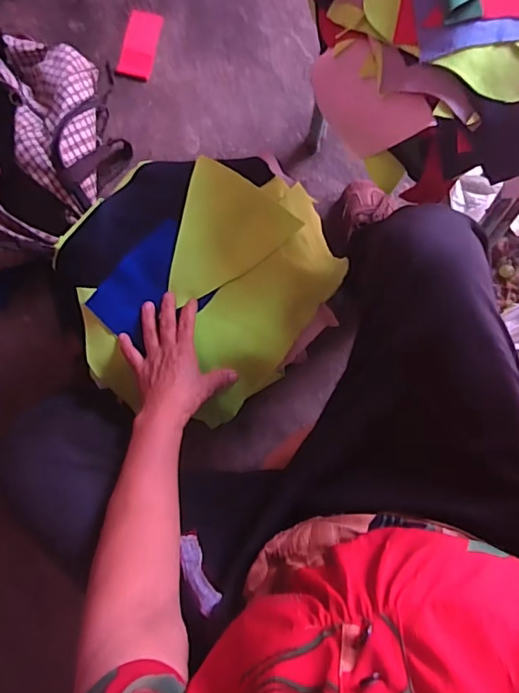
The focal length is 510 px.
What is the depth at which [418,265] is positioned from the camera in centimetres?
44.2

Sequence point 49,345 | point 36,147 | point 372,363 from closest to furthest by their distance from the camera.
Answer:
point 372,363, point 36,147, point 49,345

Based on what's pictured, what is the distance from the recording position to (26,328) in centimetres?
90.1

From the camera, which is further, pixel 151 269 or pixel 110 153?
pixel 110 153

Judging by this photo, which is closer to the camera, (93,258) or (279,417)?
(93,258)

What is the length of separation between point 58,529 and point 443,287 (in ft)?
1.34

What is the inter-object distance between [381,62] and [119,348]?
0.40 meters

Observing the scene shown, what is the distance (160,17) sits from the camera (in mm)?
902

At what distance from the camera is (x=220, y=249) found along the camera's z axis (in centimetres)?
59.3

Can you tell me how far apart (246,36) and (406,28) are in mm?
569

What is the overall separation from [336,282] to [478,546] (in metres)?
0.34

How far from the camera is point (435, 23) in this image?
408 mm

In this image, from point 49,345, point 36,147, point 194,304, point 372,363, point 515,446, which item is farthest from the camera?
point 49,345

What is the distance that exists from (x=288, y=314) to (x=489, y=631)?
380 mm

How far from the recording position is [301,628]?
323 millimetres

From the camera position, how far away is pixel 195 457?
0.88 m

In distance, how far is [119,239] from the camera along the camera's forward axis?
62.0 cm

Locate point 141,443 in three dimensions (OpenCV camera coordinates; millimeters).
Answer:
(-118, 96, 502)

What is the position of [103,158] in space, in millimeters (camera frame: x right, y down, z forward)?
(-270, -324, 867)

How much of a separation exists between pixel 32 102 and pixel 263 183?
1.669 feet

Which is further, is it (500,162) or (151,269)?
(151,269)

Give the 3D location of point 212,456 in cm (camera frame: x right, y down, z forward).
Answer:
(-8.2, 19.2, 88.3)

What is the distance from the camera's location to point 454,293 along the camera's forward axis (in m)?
0.44
